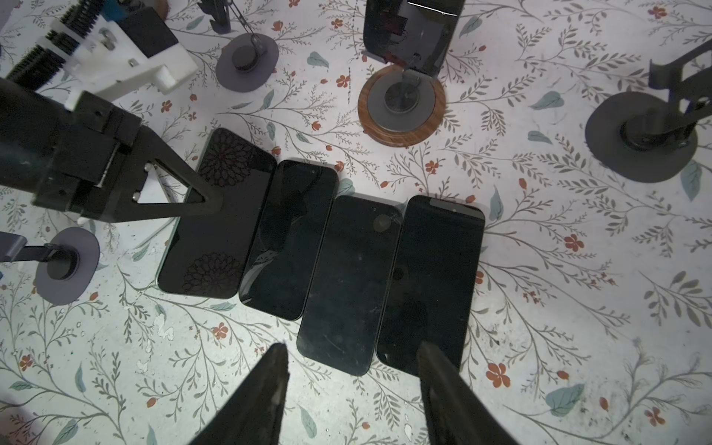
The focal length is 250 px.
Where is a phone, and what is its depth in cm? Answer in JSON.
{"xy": [428, 300], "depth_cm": 22.0}
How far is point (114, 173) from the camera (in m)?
0.164
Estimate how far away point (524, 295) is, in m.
0.217
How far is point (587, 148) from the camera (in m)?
0.235
